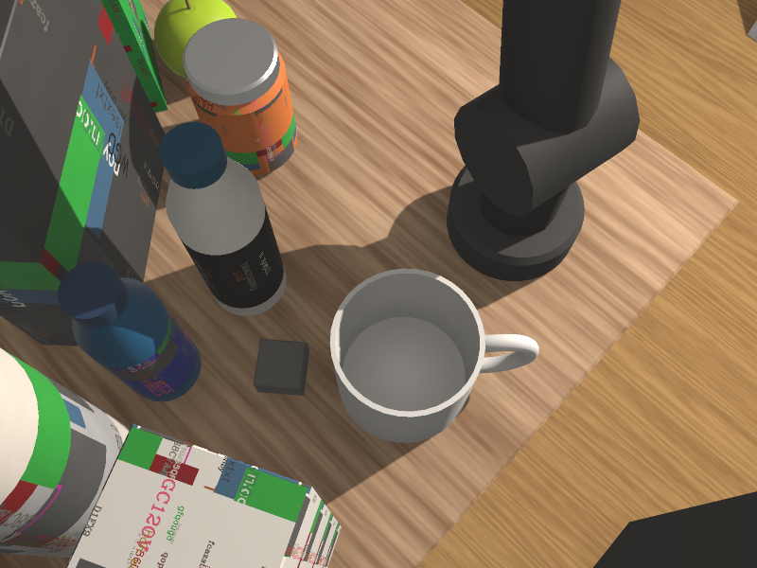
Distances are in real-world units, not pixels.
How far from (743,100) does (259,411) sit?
1.53 meters

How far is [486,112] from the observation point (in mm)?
376

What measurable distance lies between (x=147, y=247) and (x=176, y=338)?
4.37 inches

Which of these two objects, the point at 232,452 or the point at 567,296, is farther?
the point at 567,296

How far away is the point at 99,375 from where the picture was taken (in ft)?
1.56

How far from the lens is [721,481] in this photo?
1.30 metres

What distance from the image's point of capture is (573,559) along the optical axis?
1.26 meters

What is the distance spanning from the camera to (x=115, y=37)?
1.431 ft

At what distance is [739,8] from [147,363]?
178.1cm

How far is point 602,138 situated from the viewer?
0.39 meters

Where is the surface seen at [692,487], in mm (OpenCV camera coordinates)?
(562, 364, 1301)

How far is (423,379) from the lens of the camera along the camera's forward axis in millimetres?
471

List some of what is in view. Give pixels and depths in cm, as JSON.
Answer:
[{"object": "jar", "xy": [242, 92], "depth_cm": 44.4}, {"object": "block", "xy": [281, 366], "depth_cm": 45.7}]

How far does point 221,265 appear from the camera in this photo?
16.29 inches

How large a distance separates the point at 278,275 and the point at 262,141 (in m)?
0.09

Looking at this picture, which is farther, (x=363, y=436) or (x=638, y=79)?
(x=638, y=79)

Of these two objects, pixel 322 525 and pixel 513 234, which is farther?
pixel 513 234

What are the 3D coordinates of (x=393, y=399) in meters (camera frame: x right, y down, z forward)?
(0.009, 0.074, 0.467)
